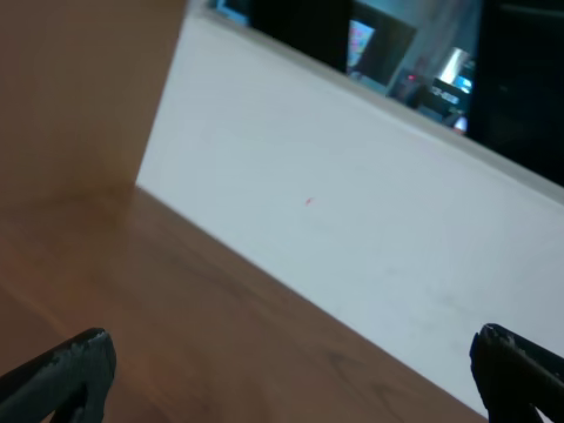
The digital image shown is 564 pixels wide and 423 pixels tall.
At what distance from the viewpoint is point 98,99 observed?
2.059 feet

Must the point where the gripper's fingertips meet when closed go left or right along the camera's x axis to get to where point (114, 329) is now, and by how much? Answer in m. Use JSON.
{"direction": "left", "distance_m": 0.212}

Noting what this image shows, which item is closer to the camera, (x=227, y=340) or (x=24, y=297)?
(x=24, y=297)

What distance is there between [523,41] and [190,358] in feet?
2.135

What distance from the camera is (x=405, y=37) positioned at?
607mm

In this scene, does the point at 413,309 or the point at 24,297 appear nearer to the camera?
the point at 24,297

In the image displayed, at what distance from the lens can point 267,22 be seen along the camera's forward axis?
2.259ft

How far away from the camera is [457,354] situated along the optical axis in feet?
2.055

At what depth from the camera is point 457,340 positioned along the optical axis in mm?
621

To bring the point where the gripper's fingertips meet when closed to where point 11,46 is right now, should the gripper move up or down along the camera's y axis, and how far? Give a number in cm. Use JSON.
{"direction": "up", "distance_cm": 23.8}

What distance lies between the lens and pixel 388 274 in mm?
646

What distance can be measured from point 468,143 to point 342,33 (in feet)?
0.914

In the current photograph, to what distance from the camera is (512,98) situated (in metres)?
0.569

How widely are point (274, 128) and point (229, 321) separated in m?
0.332

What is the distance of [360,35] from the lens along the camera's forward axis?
633mm

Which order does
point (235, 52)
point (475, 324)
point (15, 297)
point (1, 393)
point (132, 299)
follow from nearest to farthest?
point (1, 393) → point (15, 297) → point (132, 299) → point (475, 324) → point (235, 52)

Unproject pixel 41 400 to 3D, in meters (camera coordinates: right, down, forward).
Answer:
(-0.045, 0.035, 0.072)

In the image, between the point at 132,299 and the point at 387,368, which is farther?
the point at 387,368

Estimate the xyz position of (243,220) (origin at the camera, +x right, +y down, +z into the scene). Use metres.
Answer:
(-0.073, 0.017, 0.739)

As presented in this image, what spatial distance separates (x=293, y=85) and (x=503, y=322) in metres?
0.513

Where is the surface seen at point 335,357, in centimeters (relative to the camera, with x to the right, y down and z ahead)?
(8.6, 23.4, 60.6)

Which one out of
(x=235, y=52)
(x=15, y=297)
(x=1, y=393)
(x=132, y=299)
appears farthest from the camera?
(x=235, y=52)

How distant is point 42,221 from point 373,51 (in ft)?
1.958

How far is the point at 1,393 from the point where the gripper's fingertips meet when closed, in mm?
58

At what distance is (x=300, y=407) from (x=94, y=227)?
432mm

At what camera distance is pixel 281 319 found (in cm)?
63.7

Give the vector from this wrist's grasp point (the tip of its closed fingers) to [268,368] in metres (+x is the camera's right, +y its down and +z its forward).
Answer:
(-0.021, 0.185, 0.437)
